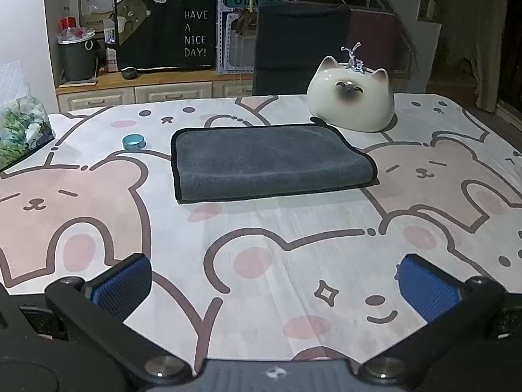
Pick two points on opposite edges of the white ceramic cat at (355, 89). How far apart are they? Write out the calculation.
Actual size ≈ 17.1 cm
Endpoints: (317, 69), (393, 110)
Size in pixels = √((393 - 317)² + (110 - 69)²) = 86 px
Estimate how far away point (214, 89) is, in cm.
229.2
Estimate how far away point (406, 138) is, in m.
0.71
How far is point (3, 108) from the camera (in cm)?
51.5
